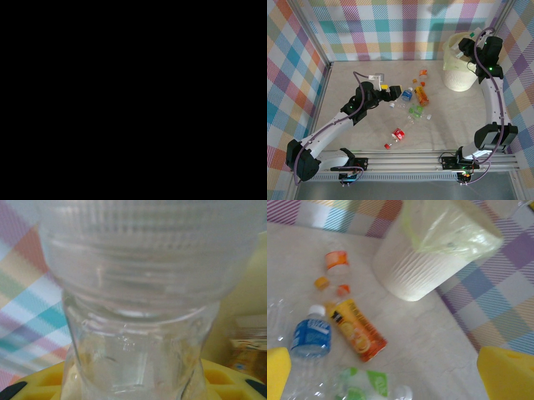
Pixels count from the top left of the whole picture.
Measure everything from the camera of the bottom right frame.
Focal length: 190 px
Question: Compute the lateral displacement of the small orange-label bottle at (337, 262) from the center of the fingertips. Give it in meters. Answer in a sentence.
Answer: Laterally, the small orange-label bottle at (337, 262) lies away from the gripper tips by 0.110 meters to the left.

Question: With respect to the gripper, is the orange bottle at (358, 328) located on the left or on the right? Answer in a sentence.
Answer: With respect to the fingers, the orange bottle at (358, 328) is located on the left.

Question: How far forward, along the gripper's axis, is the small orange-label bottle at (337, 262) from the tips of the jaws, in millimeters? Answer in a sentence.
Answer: Along the gripper's pointing direction, the small orange-label bottle at (337, 262) lies ahead of the fingertips by 372 millimeters.

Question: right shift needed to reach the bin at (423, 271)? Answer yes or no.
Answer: yes

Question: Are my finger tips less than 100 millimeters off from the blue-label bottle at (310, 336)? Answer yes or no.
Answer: no

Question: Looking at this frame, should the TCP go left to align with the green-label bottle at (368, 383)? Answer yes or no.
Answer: yes

